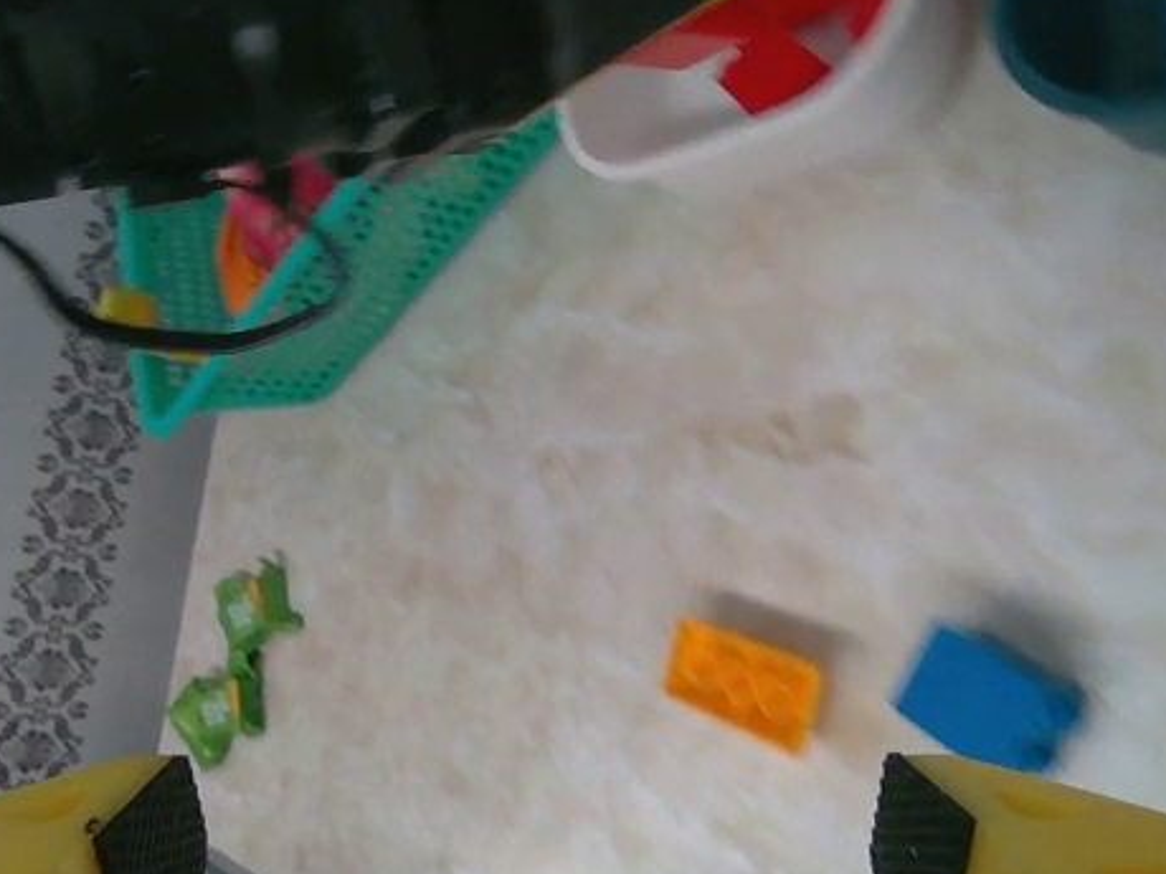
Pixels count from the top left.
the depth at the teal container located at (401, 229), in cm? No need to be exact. It's 53 cm away.
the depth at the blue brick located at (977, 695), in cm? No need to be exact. It's 29 cm away.
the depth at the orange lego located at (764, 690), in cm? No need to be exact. It's 36 cm away.
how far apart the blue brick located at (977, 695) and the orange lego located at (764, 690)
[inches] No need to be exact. That's roughly 3 in.
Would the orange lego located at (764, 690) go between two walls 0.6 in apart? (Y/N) N
